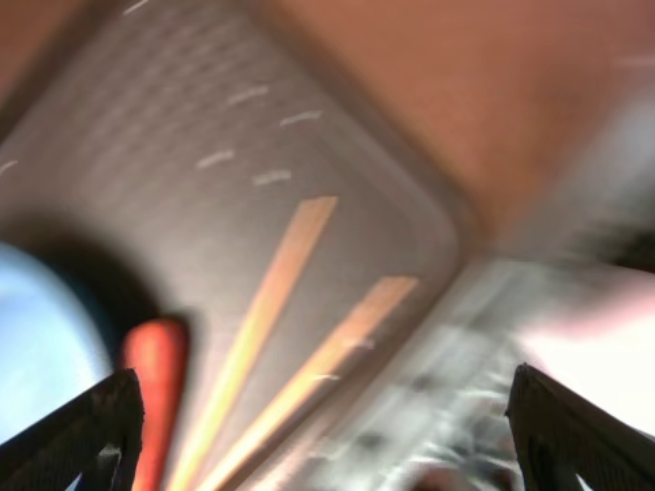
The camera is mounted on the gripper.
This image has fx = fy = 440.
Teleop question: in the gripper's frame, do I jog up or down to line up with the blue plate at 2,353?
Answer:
It's down in the gripper's frame.
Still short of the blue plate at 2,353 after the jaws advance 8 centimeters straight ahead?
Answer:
yes
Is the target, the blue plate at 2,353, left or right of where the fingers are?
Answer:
Left, that's it.
